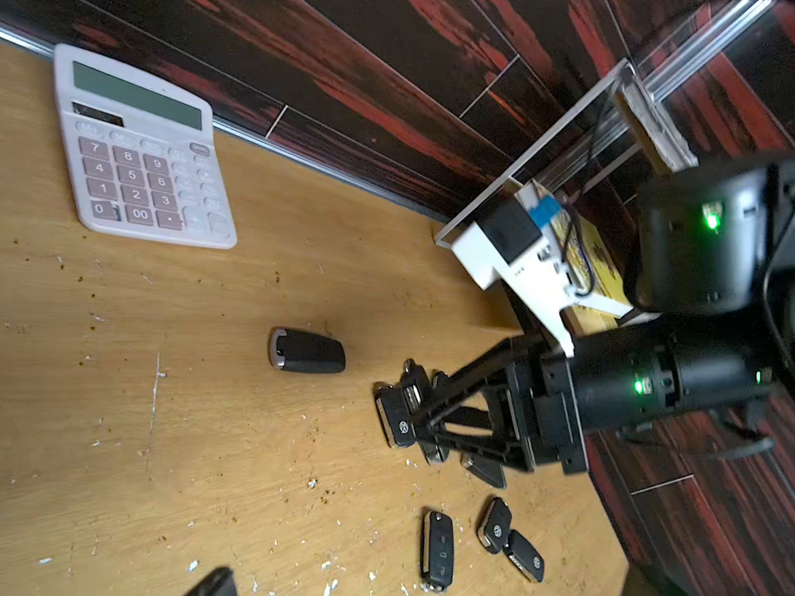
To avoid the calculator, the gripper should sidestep right.
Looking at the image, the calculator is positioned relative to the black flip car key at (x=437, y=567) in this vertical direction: up.
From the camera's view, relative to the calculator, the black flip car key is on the right.
